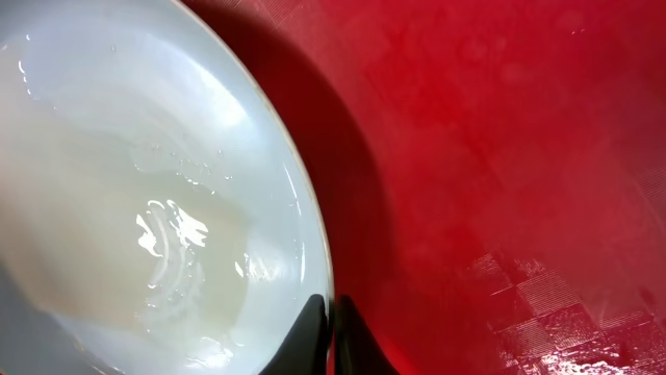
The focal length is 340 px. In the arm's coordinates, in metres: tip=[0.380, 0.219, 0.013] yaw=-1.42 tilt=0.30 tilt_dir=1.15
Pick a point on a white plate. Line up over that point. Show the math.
White plate: at (123, 77)
Spot straight below the gripper: (343, 276)
Gap right in the image: about -0.073 m
Gap up in the image: about 0.064 m
Image right, in the arm's axes = (cos(yaw), sin(yaw)) = (cos(-1.42), sin(-1.42)) = (0.150, -0.989)
Image up, in the arm's axes = (-sin(yaw), cos(yaw)) = (0.989, 0.150)
Move = gap right * image right + gap up * image up = -0.073 * (0.150, -0.989) + 0.064 * (0.989, 0.150) = (0.052, 0.082) m
Goal = tip + move = (0.380, 0.219) + (0.052, 0.082) = (0.432, 0.301) m
Length of the move = sqrt(0.052^2 + 0.082^2) = 0.097 m
Lined up before the move (within 0.02 m)? 0.097 >= 0.02, so no
